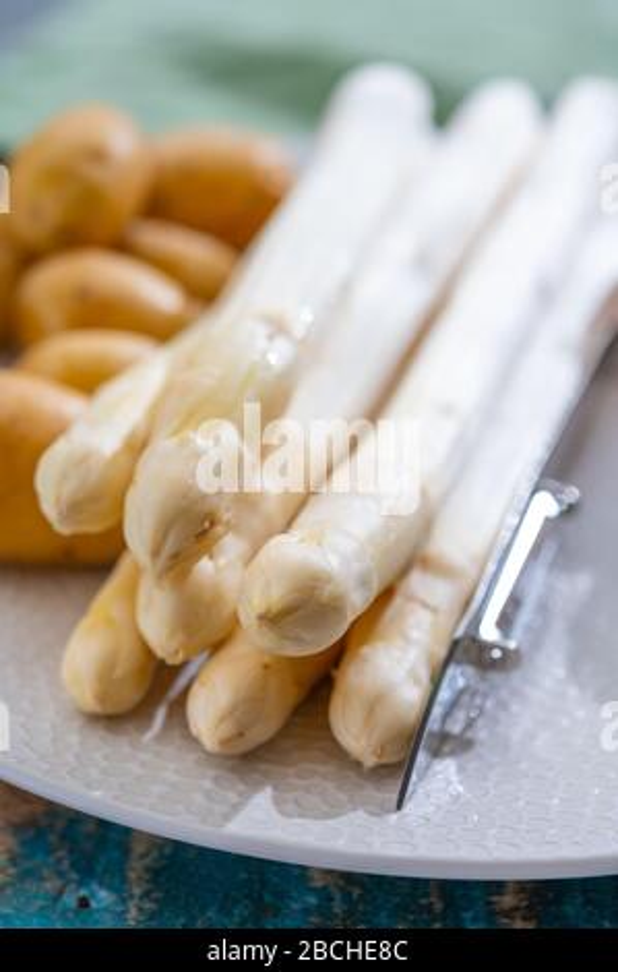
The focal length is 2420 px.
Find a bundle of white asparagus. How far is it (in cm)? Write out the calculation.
Pixel: (319, 393)
Endpoints: (102, 710), (530, 96)
Size in the image = √((530 − 102)² + (710 − 96)²) = 748 px
Physical size ≈ 17.9 cm
Depth = focal length × physical size / size in the image = 2420 × 17.9 / 748 = 57.9 cm
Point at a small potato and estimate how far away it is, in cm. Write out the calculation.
Pixel: (98, 296)
Endpoints: (15, 294), (195, 305)
Size in the image = √((195 − 15)² + (305 − 294)²) = 180 px
Physical size ≈ 4.6 cm
Depth = focal length × physical size / size in the image = 2420 × 4.6 / 180 = 61.8 cm
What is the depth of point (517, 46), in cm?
77.4
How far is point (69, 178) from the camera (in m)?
0.639
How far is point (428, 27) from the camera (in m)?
0.789
